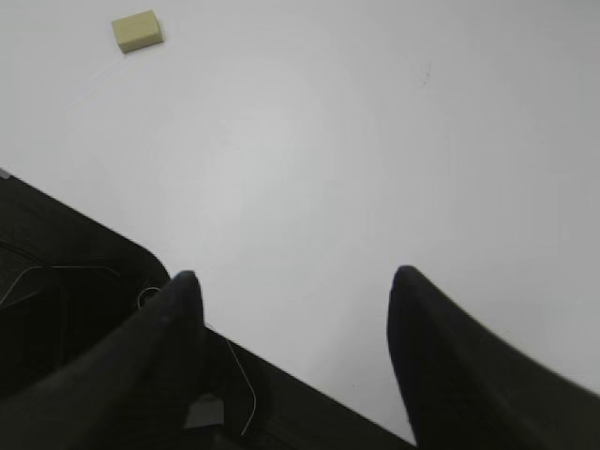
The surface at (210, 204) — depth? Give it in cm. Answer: Somewhere near 31.1 cm.
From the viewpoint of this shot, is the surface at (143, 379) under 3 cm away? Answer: No
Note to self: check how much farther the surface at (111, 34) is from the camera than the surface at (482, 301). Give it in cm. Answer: Around 5.0 cm, I think.
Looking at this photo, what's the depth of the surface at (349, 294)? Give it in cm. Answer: Roughly 29.5 cm.
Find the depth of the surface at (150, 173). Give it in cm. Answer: Maybe 31.7 cm.
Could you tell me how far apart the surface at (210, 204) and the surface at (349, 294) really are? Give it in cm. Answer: 11.0 cm
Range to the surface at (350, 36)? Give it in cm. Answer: Its depth is about 34.6 cm.
